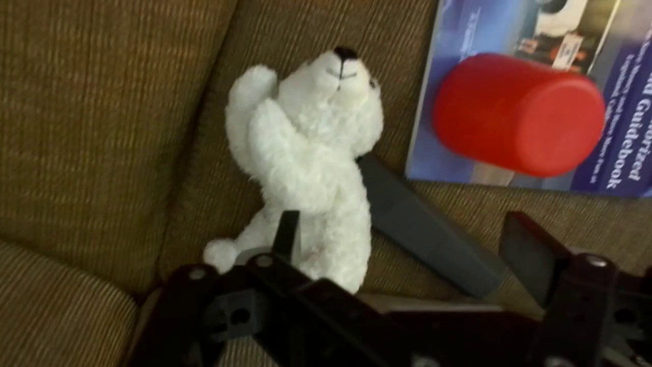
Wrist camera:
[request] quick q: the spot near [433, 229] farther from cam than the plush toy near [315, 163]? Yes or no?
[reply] Yes.
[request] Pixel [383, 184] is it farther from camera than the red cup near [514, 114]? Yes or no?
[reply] Yes.
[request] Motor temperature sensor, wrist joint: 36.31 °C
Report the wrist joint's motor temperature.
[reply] The wrist joint's motor temperature is 36.31 °C.
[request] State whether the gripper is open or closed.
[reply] Open.
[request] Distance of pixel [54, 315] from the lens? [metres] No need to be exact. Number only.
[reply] 0.24
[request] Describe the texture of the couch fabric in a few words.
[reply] Ribbed, with fine lines like corduroy.
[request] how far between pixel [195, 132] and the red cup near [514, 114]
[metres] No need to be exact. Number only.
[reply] 0.23
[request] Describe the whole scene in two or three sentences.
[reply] A white plush bear lies on a brown ribbed couch, partly over a dark grey bar-shaped object. To its right, a red plastic cup lies on its side on a mostly blue guidebook. Black gripper parts show along the bottom of the view.
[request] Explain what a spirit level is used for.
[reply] A spirit level is used to check whether a surface is perfectly horizontal or vertical.
